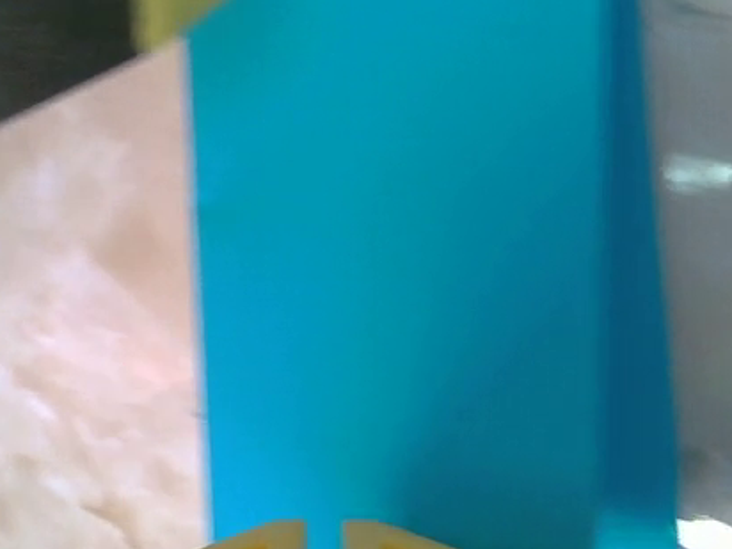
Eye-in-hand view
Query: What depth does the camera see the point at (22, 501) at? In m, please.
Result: approx. 0.221 m
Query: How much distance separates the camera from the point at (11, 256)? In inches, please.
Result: approx. 8.1 in
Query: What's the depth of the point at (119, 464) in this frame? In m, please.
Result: approx. 0.191 m
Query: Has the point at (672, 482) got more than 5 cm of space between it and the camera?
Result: yes
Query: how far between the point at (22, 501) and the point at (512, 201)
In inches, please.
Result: approx. 7.5 in
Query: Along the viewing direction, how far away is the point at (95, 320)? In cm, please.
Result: approx. 18.8 cm
